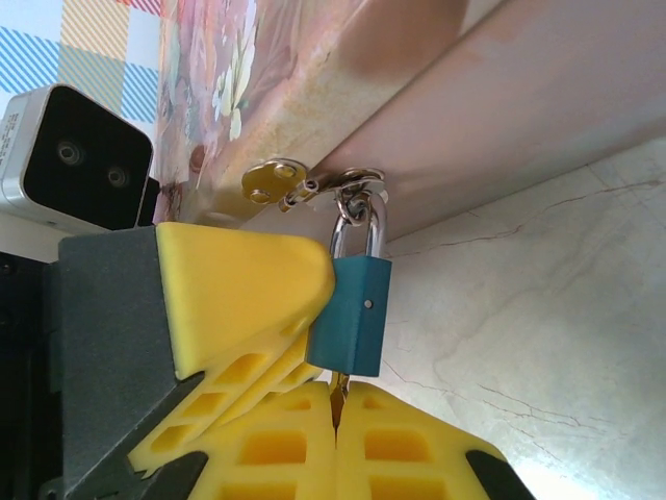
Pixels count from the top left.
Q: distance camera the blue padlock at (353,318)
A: 82 mm.
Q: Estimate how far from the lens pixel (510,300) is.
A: 125 mm.
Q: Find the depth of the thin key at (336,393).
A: 84 mm.
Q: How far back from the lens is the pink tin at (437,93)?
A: 65 mm.
